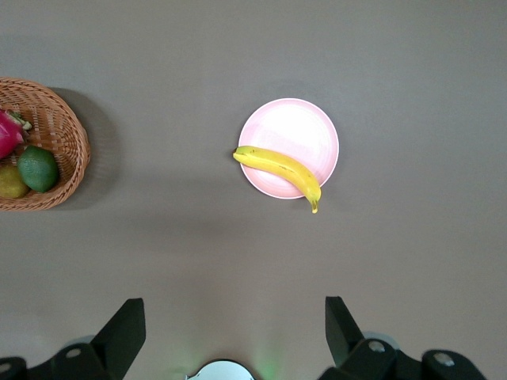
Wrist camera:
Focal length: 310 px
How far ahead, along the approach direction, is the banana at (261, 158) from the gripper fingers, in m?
0.428 m.
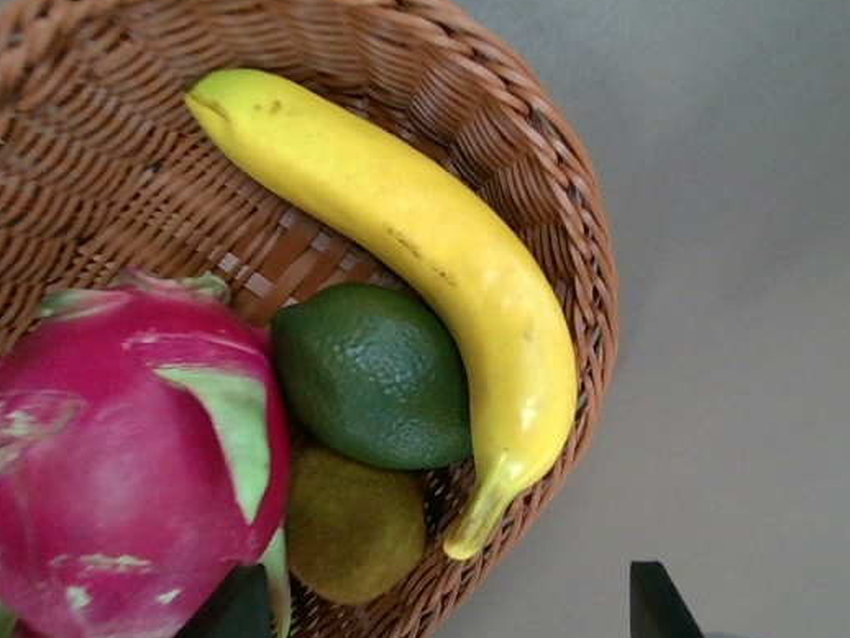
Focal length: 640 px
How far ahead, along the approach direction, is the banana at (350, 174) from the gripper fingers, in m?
0.063 m.
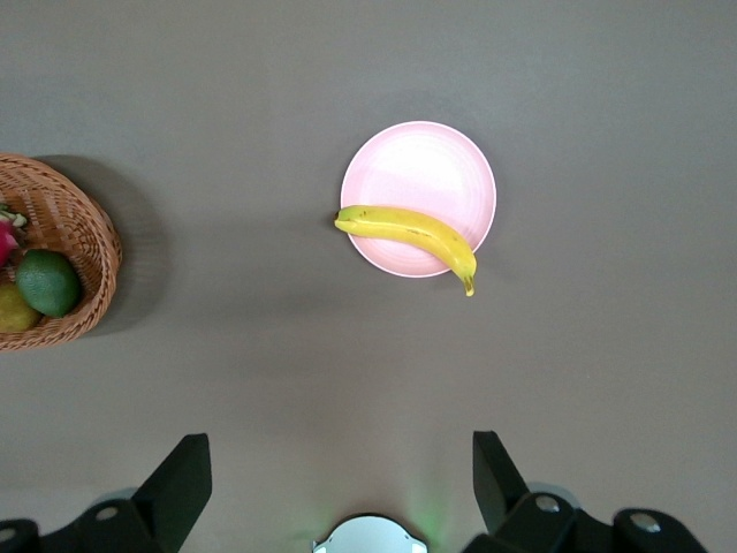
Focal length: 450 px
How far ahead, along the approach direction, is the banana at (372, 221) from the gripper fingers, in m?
0.395 m.
